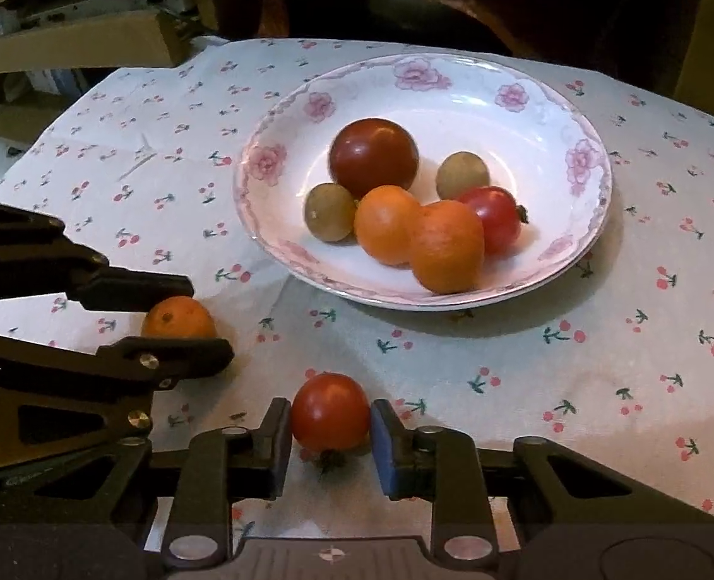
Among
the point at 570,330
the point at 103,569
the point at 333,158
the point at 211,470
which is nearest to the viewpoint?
the point at 103,569

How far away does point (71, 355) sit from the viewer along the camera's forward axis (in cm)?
11.8

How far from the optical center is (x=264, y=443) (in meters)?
0.105

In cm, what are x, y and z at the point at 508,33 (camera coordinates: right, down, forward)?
(12.3, -20.5, 32.2)

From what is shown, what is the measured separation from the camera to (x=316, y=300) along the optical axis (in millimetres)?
211

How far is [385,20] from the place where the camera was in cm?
40.6

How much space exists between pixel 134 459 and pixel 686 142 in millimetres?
337

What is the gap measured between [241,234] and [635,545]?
22.4cm

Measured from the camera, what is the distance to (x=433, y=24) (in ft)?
1.231

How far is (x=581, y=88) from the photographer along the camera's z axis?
27.6cm

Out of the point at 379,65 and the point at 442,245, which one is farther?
the point at 379,65

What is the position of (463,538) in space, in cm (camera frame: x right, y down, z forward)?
(1.6, 3.5, 5.9)

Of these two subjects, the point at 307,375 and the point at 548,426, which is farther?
the point at 307,375

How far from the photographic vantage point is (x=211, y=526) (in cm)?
6.1

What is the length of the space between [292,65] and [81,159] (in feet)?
0.584

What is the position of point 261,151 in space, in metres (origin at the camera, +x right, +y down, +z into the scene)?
(-0.049, -0.072, 0.232)

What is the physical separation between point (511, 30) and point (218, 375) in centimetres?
33.3

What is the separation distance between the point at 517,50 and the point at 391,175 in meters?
0.218

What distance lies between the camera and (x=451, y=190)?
0.208 m

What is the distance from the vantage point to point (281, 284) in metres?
0.218

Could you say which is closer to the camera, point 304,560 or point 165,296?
point 304,560

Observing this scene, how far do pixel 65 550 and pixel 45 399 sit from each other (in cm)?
7.1

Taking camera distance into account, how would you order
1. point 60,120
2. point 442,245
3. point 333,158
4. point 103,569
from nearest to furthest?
point 103,569, point 442,245, point 333,158, point 60,120
